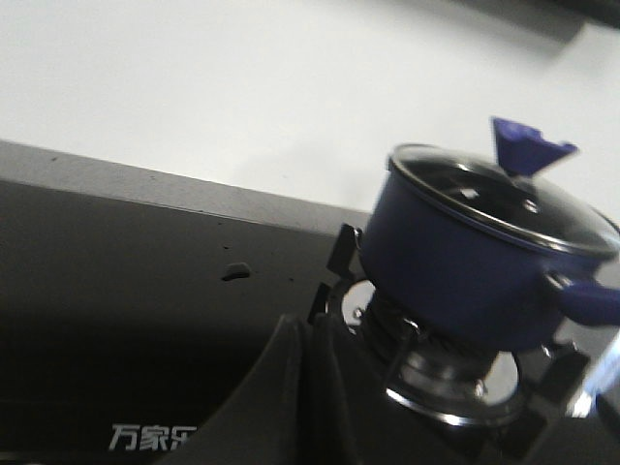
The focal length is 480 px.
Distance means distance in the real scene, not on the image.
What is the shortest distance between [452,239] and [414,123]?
32.8 cm

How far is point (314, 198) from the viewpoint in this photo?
61.8 centimetres

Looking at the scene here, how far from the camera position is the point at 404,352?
0.334m

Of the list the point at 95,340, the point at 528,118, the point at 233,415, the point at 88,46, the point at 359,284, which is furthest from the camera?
the point at 528,118

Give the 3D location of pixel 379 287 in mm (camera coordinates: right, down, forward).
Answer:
(50, 54, 347)

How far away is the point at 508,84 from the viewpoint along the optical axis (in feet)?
1.947

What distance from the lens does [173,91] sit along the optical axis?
523mm

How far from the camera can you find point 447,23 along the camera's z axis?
545 mm

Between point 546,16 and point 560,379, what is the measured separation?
0.406 meters

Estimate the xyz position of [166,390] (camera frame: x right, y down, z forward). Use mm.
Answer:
(-89, 110, 297)

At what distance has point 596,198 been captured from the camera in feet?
2.303

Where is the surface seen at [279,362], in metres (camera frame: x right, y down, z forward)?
(-0.005, 0.026, 0.084)

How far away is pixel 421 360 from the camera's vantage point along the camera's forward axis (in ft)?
1.176

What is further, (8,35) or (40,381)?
(8,35)

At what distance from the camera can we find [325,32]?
524 millimetres

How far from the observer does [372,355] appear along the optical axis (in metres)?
0.372

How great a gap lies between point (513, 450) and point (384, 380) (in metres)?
0.095

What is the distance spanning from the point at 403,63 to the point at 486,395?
0.367m

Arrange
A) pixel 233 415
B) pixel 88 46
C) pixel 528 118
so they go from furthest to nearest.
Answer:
pixel 528 118 → pixel 88 46 → pixel 233 415

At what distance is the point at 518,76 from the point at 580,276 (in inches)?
15.06

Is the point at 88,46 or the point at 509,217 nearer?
the point at 509,217

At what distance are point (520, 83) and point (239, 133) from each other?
35.1 centimetres

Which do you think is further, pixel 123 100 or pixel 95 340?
pixel 123 100
